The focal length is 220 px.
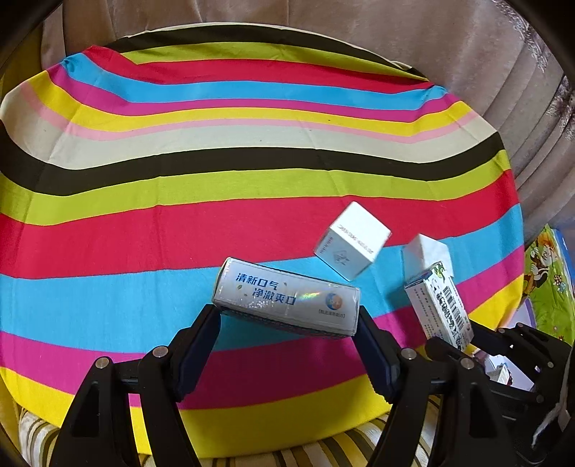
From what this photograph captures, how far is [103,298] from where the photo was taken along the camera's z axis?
133mm

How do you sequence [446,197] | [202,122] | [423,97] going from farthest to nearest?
[423,97], [446,197], [202,122]

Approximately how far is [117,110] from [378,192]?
1.434ft

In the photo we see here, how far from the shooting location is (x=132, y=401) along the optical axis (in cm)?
10.2

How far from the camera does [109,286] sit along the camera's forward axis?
0.457 ft

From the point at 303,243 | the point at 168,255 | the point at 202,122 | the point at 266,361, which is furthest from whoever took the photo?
the point at 202,122

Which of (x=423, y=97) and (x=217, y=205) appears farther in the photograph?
(x=423, y=97)

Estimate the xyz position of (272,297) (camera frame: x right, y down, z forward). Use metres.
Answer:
(-0.005, 0.023, 0.101)

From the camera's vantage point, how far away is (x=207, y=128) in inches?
10.34

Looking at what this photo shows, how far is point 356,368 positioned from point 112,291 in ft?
0.68

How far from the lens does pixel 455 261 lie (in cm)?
22.8

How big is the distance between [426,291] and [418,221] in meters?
0.16

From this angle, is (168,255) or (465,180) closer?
(168,255)

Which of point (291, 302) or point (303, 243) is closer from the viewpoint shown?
point (291, 302)

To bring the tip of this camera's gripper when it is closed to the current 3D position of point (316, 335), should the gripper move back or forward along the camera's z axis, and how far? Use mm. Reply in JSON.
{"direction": "back", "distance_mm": 21}

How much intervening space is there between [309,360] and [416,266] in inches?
5.04

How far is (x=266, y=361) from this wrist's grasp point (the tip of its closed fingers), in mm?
49

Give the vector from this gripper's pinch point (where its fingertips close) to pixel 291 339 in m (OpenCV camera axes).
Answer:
(0.006, 0.033, 0.022)

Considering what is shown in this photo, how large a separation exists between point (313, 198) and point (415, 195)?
16.9cm

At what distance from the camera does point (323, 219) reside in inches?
8.45

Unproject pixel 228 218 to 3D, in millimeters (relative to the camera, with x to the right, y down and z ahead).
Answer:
(-50, -26, 194)

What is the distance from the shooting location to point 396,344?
0.08 metres

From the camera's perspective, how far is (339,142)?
30.1cm

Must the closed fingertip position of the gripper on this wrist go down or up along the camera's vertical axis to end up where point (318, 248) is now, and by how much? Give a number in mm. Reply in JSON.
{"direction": "up", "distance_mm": 34}

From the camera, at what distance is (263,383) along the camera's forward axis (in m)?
0.13

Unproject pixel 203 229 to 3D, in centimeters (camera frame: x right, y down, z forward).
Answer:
(-7.0, -1.5, 18.3)

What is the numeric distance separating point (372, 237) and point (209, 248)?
0.429 ft
